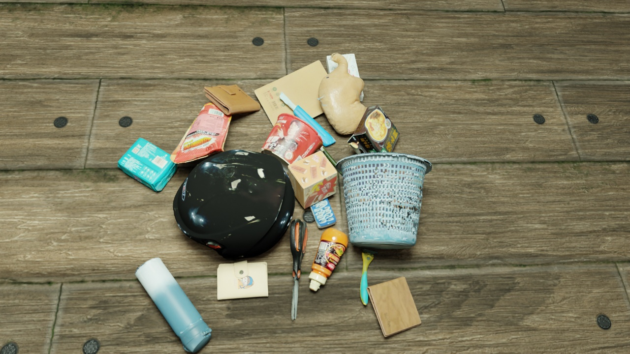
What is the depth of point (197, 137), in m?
1.084
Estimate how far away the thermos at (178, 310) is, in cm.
98.4
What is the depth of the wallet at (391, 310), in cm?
103.0
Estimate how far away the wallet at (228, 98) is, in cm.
121.0
